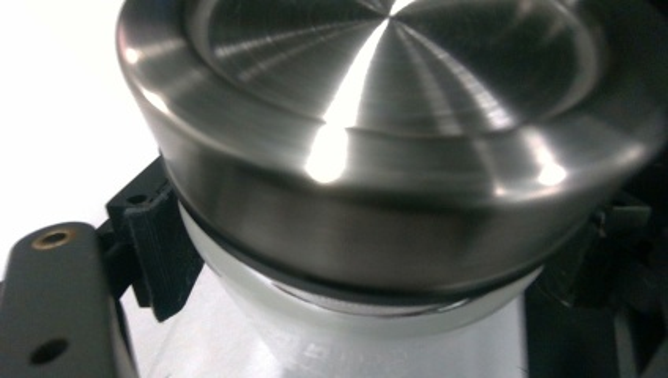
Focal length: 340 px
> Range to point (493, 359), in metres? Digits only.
0.201
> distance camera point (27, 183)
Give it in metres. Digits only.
0.222
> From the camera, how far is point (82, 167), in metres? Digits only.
0.234
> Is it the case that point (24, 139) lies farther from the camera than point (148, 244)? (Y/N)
Y.
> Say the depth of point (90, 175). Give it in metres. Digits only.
0.232
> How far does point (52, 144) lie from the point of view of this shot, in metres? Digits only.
0.241
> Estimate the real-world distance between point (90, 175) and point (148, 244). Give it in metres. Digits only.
0.203
